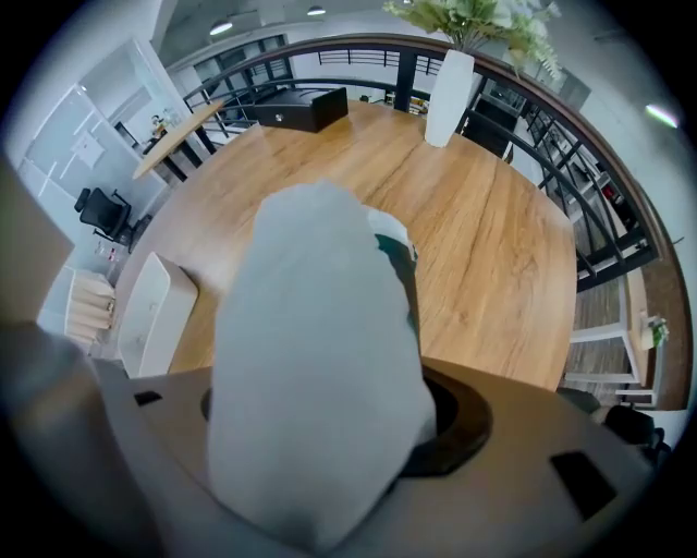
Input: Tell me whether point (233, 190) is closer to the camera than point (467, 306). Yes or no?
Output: no
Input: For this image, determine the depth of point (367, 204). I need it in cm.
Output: 25.1
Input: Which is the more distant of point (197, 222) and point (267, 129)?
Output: point (267, 129)
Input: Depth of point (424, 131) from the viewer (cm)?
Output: 32.2
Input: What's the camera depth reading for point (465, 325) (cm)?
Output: 18.4
